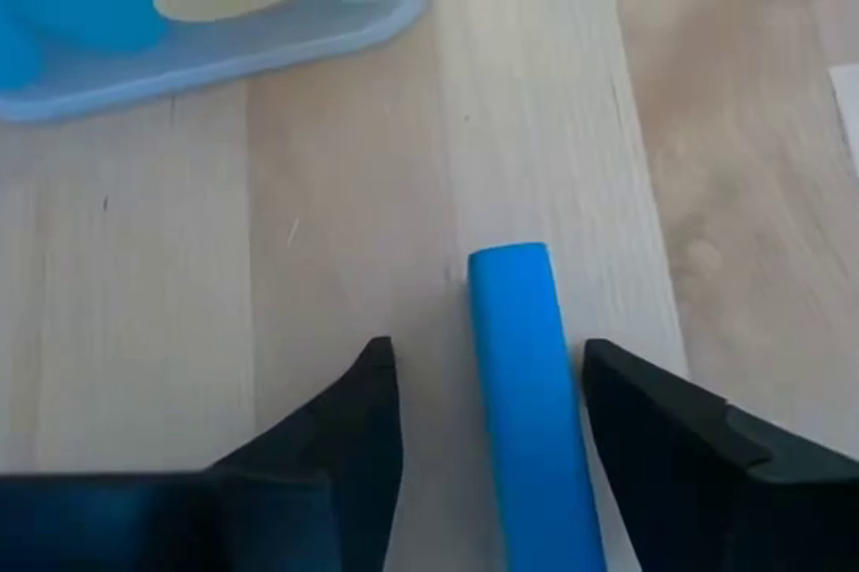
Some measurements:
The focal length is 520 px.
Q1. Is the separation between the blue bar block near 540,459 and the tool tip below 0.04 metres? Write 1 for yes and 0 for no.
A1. 1

